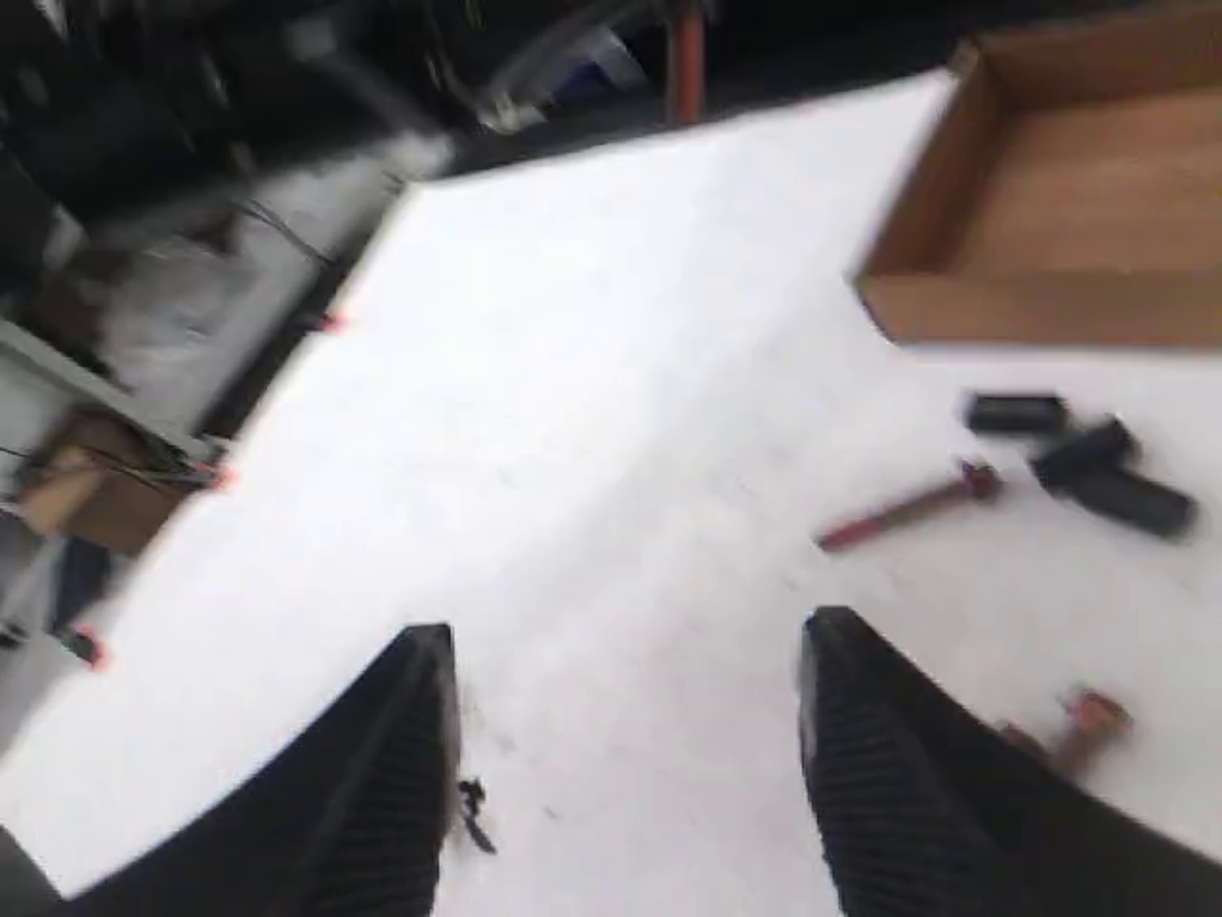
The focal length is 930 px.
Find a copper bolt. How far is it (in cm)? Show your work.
Position in the image: (978, 482)
Edge pixels: (832, 529), (997, 474)
Size in the image = sqrt((997 - 832)^2 + (529 - 474)^2) = 174 px
Physical size ≈ 6.6 cm
Distance from the camera = focal length * physical size / size in the image = 930 * 6.6 / 174 = 35.3 cm
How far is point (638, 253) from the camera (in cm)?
57.4
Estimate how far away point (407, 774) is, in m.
0.10
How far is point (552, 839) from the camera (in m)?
0.38
